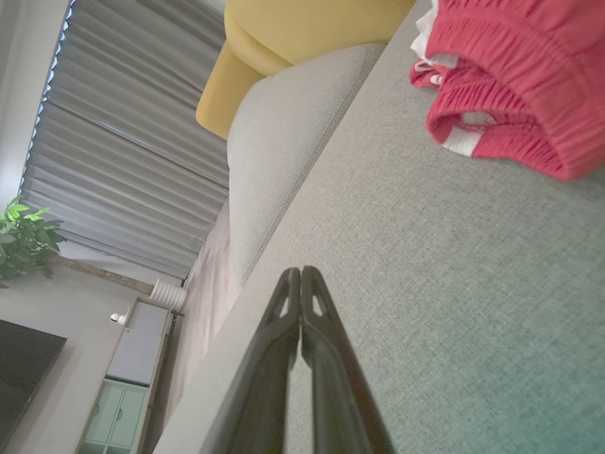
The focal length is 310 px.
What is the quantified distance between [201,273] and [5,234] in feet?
5.843

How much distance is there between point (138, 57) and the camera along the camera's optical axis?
123.11 inches

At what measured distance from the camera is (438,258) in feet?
0.530

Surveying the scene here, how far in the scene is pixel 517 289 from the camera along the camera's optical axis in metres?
0.124

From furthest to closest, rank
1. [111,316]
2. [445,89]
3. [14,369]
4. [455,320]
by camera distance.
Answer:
[111,316] → [14,369] → [445,89] → [455,320]

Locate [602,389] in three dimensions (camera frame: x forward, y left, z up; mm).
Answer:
(91, -95, -51)

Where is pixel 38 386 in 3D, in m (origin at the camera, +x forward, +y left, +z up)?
(1.998, 1.853, -1.109)

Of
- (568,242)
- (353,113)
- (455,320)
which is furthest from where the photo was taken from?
(353,113)

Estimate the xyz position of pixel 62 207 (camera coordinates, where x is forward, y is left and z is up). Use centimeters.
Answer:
(351.9, 277.0, 23.2)

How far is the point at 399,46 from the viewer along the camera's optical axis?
1.099 feet

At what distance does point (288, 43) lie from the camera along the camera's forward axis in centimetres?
107.9

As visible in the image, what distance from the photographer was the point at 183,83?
3.288 metres

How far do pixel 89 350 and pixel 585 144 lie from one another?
10.615 ft

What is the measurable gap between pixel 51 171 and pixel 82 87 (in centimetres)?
98.3

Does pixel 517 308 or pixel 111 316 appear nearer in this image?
pixel 517 308

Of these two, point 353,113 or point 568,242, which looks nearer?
point 568,242

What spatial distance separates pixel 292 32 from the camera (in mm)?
924

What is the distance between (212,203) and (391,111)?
3750mm

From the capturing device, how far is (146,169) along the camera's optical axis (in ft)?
11.606

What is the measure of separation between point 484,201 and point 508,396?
0.088 meters

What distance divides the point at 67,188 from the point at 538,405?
4351 millimetres

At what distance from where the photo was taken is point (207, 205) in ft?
12.540

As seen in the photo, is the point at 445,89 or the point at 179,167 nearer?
the point at 445,89
